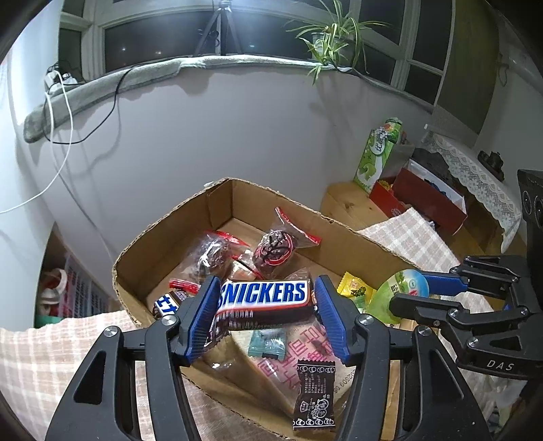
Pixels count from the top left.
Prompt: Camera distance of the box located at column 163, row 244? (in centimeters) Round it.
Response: The box located at column 163, row 244 is at a depth of 18 centimetres.

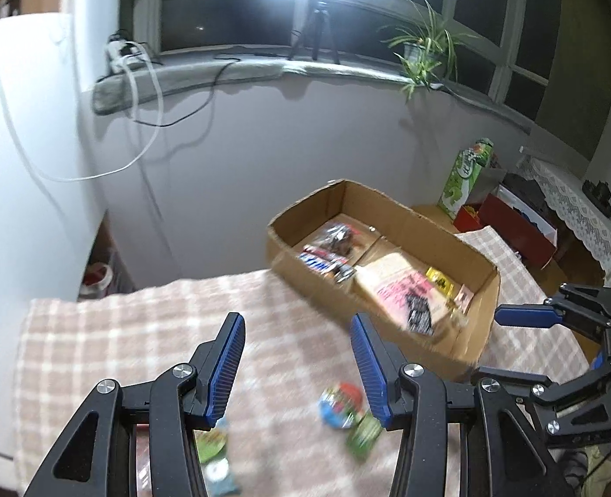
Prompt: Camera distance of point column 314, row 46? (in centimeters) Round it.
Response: Point column 314, row 46 is at a depth of 55 centimetres.

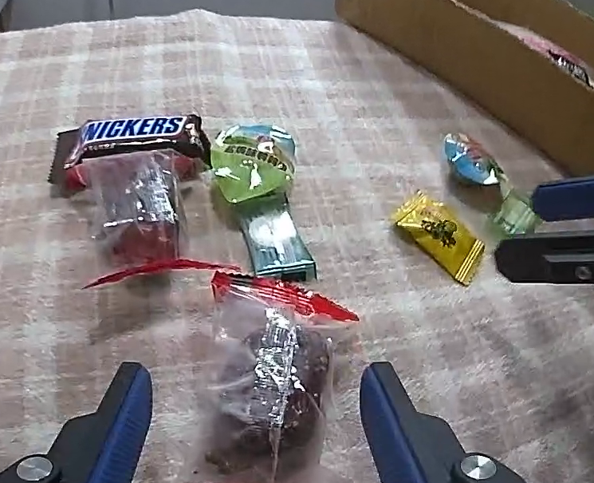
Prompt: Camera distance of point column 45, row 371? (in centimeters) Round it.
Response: Point column 45, row 371 is at a depth of 15 centimetres.

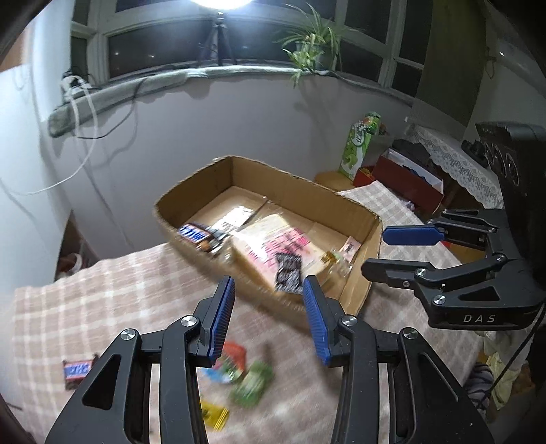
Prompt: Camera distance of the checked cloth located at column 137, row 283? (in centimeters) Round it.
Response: The checked cloth located at column 137, row 283 is at a depth of 21 centimetres.

